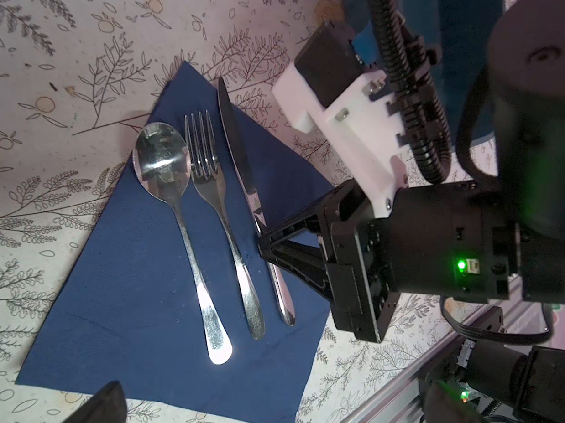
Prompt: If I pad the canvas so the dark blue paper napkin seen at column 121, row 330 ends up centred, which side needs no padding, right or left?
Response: Right

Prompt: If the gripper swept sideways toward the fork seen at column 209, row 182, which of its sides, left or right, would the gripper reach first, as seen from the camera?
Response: Right

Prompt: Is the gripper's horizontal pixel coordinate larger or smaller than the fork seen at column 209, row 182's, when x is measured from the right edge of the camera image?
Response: Smaller

